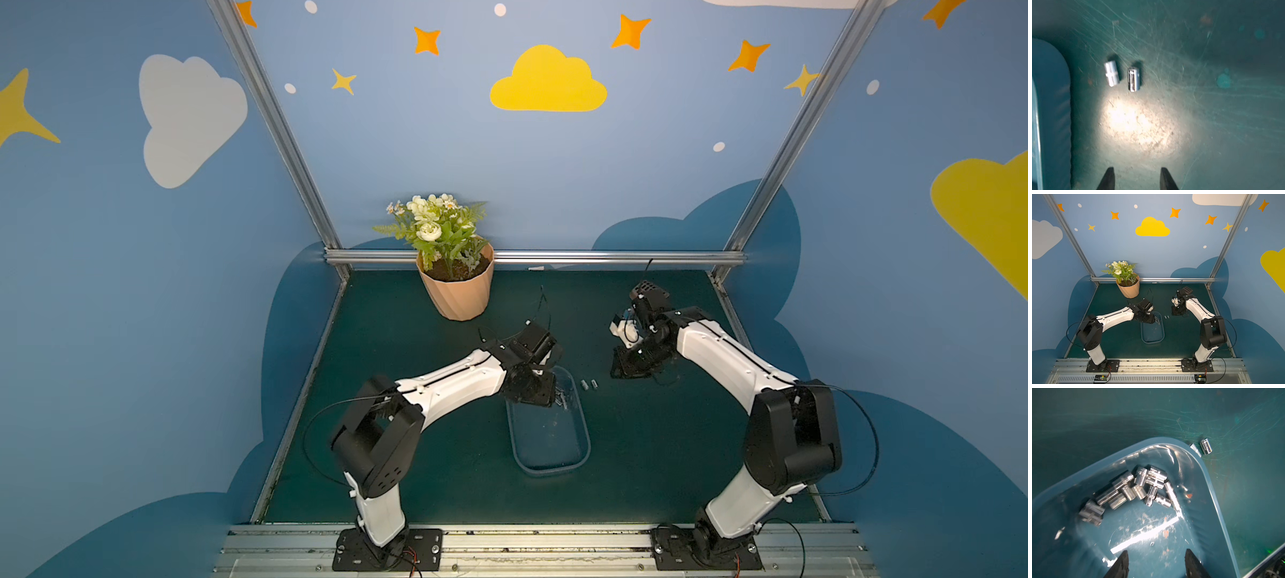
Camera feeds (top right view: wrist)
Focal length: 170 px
How much distance separates the camera from the point at [1203, 186]? Answer in a sentence.
Answer: The z-distance from the camera to the point at [1203, 186] is 7.6 in.
I wonder if the point at [1250, 46] is further away from the camera than the point at [1123, 122].
Answer: no
The box wall at [1054, 112] is it farther from camera than the point at [1283, 135]?
Answer: no
Checking: how far is the point at [1089, 188] from my camera right now? Answer in a sentence.
Answer: Measured from the camera, the point at [1089, 188] is 8.6 in away.
Is the camera more than 5 in away from the point at [1111, 163]?
Answer: yes
Looking at this photo, what's the depth of the point at [1204, 88]? Answer in a sentence.
Answer: From the viewpoint of this photo, the point at [1204, 88] is 6.6 in away.
